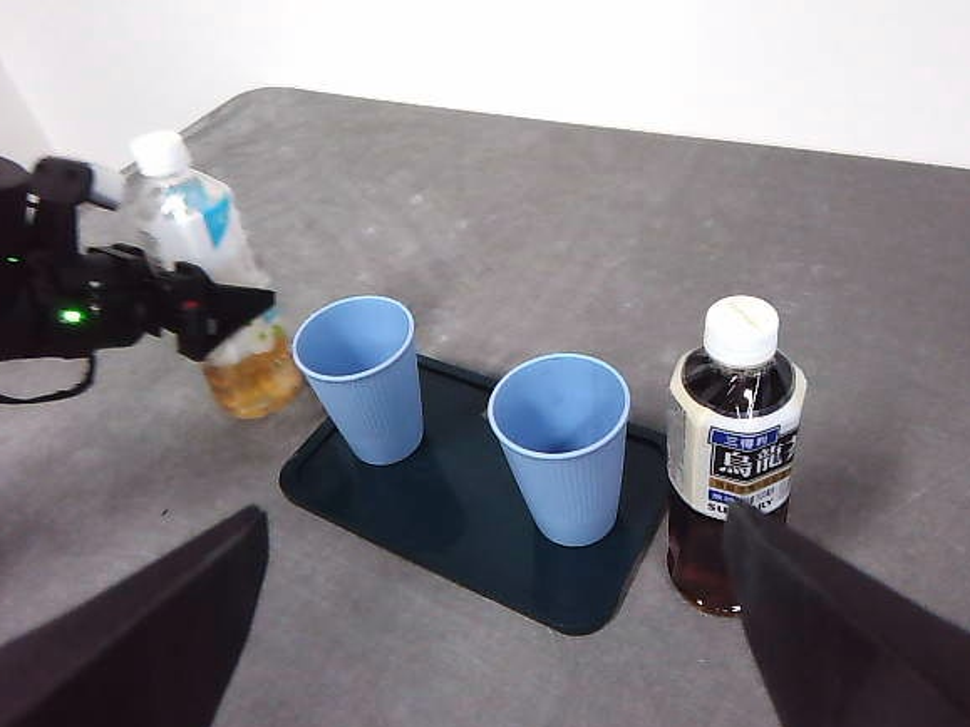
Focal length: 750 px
Question: Suppose the cup slid a tiny bit left within the picture. Would its on-screen distance from the bottle at (737, 391) grow?
Answer: yes

Question: Which side of the cup is the inner side, facing the bottle at (737, 391), in the image, left or right?
Answer: right

